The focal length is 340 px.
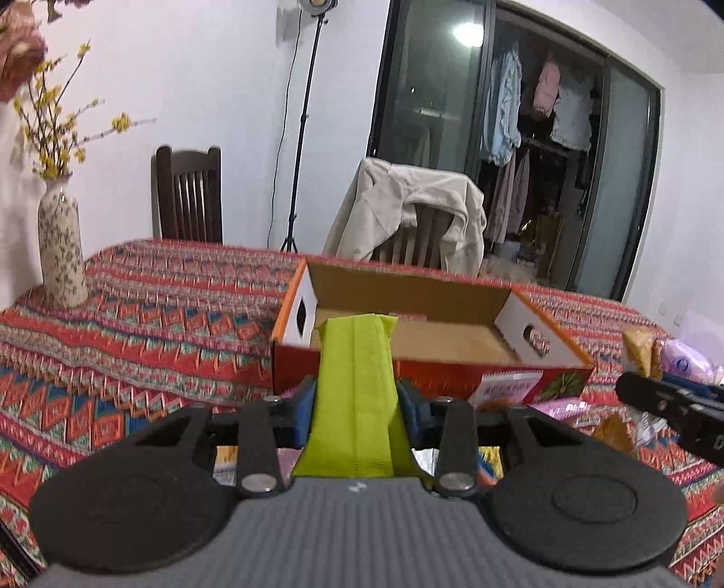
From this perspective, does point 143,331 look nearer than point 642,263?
Yes

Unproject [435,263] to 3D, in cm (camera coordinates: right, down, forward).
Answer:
(29.2, -14.7, 127.4)

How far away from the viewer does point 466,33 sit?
1562 mm

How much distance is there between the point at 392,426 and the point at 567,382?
27.4cm

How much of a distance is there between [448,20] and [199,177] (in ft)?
6.040

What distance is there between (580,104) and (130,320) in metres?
3.451

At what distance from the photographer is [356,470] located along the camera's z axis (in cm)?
9.0

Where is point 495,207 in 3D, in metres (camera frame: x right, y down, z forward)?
(1.321, -0.914, 3.024)

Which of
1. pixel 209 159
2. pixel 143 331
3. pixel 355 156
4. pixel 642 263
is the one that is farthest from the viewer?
pixel 642 263

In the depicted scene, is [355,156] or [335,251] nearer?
[335,251]

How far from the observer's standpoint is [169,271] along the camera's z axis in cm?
52.6

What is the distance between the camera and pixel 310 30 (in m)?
1.372

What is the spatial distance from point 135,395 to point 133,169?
2.062 feet

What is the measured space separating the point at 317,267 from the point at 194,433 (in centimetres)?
39.5

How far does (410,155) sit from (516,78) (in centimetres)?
128.1

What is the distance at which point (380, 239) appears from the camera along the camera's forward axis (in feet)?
3.923

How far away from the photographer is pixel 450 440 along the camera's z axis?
3.00 inches

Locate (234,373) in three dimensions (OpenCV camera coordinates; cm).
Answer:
(-12.5, 7.1, 31.6)

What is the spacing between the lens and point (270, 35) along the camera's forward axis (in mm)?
1217

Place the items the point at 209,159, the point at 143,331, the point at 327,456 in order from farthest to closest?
the point at 209,159 > the point at 143,331 > the point at 327,456

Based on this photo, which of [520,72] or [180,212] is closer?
[180,212]

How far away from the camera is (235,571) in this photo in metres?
0.035

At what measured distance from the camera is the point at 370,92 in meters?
1.655
